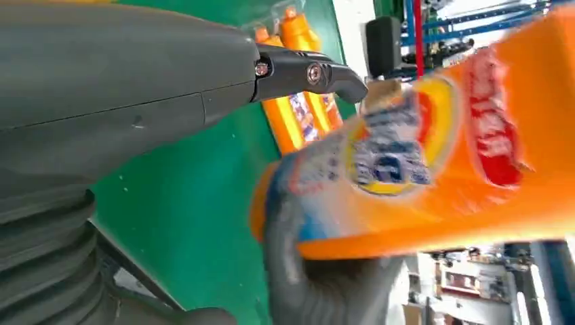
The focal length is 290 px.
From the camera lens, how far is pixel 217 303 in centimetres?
38.1

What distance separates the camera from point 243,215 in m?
0.427

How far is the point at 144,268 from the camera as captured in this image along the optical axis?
0.288 metres

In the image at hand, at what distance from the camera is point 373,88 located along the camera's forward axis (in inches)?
40.41

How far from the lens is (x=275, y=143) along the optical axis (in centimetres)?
51.1

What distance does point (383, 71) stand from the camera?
1.158 meters
